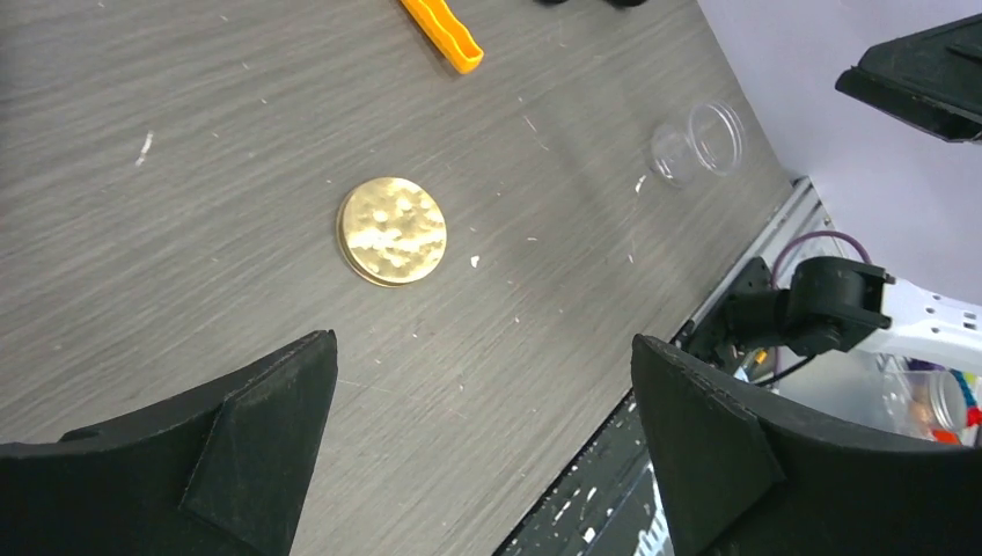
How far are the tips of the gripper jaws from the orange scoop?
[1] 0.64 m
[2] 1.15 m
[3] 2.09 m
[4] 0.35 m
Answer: 4
